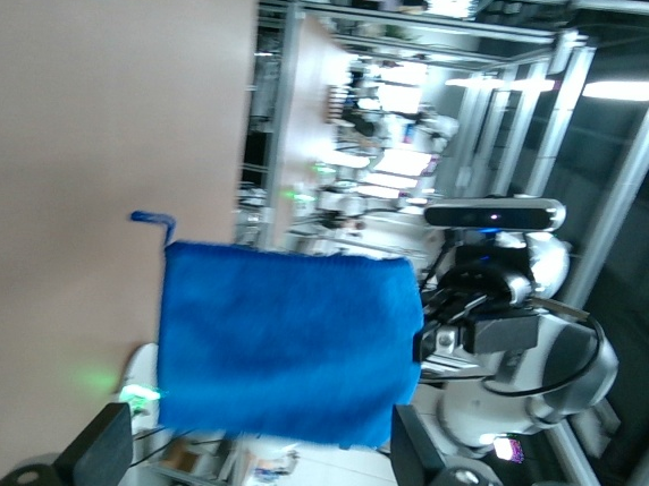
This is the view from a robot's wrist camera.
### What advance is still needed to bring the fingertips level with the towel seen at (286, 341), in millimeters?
152

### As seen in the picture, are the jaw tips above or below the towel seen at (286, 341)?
below

